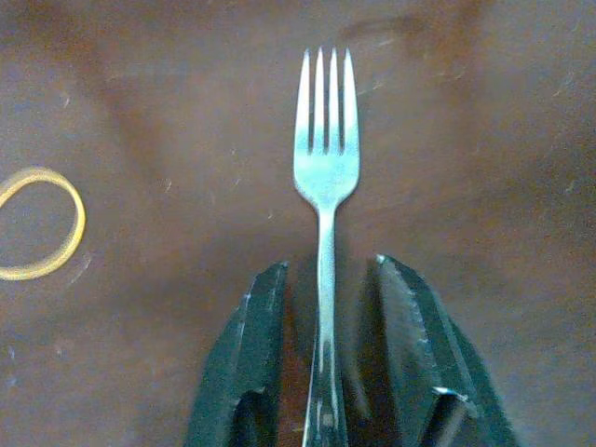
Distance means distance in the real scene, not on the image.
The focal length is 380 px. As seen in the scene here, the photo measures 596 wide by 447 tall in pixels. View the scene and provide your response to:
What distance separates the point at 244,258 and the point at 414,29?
0.104 meters

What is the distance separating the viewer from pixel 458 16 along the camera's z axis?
0.454 ft

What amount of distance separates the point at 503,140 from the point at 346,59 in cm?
6.1

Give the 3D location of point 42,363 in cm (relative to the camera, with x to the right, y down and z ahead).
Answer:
(-8.0, 4.4, 11.7)

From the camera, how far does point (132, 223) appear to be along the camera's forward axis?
0.430 ft

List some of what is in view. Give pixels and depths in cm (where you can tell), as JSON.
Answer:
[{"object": "yellow rubber band", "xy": [37, 223]}, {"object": "fork", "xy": [324, 168], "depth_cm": 12.4}]

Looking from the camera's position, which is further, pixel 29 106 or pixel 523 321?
pixel 29 106

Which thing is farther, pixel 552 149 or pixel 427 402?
pixel 552 149

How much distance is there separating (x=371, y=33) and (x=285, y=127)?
1.89 inches

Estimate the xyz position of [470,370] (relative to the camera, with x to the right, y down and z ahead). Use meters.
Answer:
(0.032, 0.028, 0.072)

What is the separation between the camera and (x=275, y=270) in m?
0.093

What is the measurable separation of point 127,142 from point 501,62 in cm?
13.9

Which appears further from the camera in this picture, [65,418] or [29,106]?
[29,106]

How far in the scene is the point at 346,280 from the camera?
105 mm

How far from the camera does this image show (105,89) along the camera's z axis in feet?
0.501

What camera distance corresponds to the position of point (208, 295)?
0.119m

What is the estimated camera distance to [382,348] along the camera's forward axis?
0.319ft

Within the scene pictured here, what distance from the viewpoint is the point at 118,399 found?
0.110 metres
